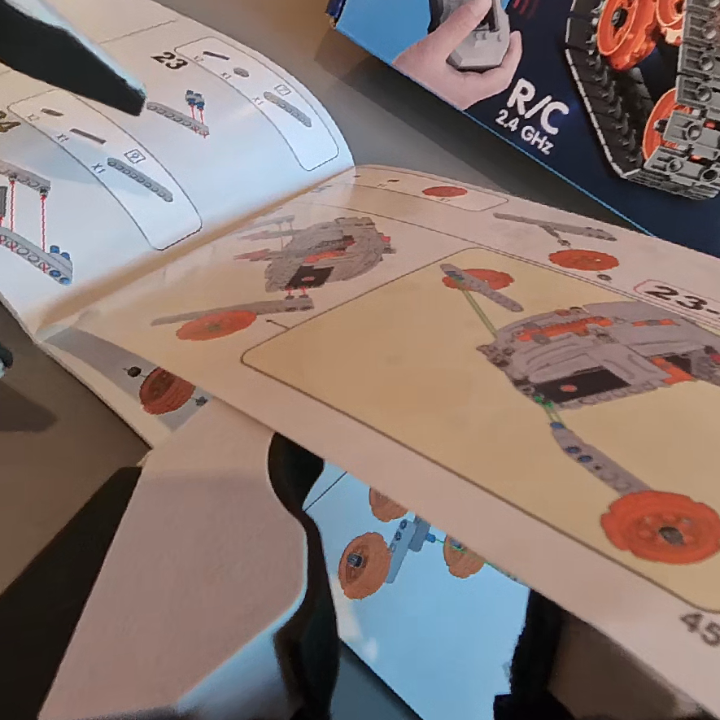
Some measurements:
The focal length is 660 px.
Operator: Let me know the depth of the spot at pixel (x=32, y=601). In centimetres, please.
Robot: 7.8 centimetres
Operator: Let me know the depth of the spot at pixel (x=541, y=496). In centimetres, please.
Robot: 8.3 centimetres
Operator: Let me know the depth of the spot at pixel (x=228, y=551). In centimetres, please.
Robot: 8.1 centimetres
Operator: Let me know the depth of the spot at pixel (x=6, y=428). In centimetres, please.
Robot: 17.4 centimetres
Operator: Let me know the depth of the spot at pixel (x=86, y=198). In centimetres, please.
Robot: 19.6 centimetres
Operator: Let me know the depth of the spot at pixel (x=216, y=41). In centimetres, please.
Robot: 25.3 centimetres
